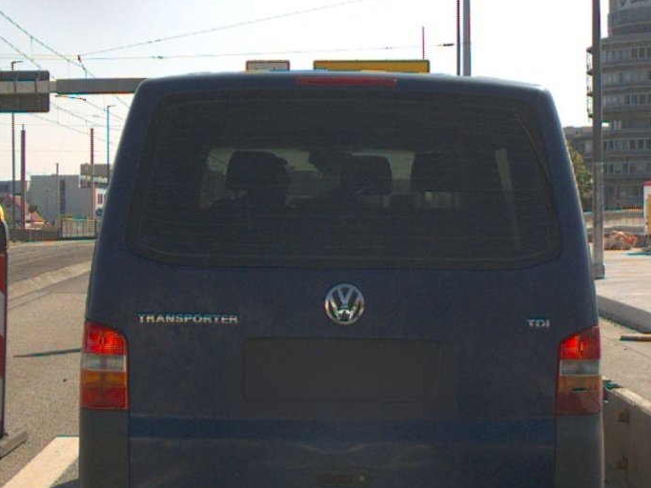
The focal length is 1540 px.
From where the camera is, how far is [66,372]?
13.9m

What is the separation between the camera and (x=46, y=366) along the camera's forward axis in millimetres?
14337

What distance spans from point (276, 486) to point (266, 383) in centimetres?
32

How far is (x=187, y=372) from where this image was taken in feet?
16.6

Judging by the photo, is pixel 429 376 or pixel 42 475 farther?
pixel 42 475

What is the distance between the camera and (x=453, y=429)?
4974 millimetres

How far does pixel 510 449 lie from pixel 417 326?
484mm

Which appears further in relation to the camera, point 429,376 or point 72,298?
point 72,298

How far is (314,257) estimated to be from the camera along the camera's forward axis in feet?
16.5

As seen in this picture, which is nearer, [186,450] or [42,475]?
[186,450]

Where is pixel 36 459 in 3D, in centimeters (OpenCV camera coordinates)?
(-172, 122, 921)

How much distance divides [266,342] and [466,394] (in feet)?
2.21

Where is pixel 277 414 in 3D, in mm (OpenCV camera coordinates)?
(-155, 524, 4991)

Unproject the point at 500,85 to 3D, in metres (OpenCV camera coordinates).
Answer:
(0.60, -0.51, 5.22)

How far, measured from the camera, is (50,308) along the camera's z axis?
21783mm

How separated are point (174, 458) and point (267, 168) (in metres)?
0.95

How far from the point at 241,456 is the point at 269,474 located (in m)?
0.11

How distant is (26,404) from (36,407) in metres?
0.08

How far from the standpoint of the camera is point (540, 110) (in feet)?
16.9

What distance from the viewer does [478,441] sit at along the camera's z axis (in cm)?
500

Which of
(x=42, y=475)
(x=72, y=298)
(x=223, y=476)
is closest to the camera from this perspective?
(x=223, y=476)

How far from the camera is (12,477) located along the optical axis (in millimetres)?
9086

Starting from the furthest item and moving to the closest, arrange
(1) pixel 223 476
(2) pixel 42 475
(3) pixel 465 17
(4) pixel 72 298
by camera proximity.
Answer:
(3) pixel 465 17, (4) pixel 72 298, (2) pixel 42 475, (1) pixel 223 476
